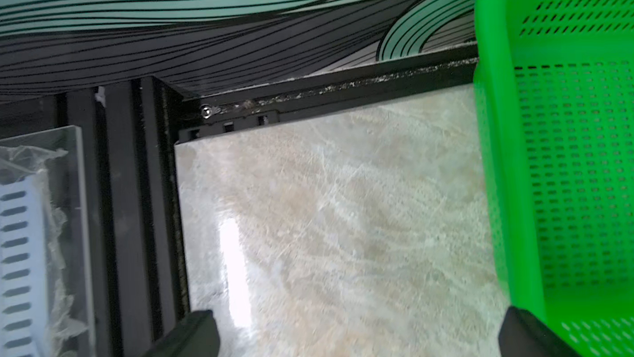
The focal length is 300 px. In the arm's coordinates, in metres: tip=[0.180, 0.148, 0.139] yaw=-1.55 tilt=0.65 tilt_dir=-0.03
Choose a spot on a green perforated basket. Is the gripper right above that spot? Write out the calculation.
Green perforated basket: at (633, 2)
Going straight down, the gripper lands at: (351, 254)
Gap right in the picture ≈ 0.204 m
Gap up in the picture ≈ 0.172 m
Picture right, in the arm's axes = (cos(yaw), sin(yaw)) = (cos(-1.55), sin(-1.55)) = (0.021, -1.000)
Picture up, in the arm's axes = (-sin(yaw), cos(yaw)) = (1.000, 0.021)
Move = gap right × picture right + gap up × picture up = 0.204 × (0.021, -1.000) + 0.172 × (1.000, 0.021) = (0.176, -0.200) m
Target = tip + move = (0.180, 0.148) + (0.176, -0.200) = (0.356, -0.052) m
Distance to move = √(0.176² + (-0.200)²) = 0.266 m
Lined up (within 0.02 m)? 0.266 ≥ 0.02, so no
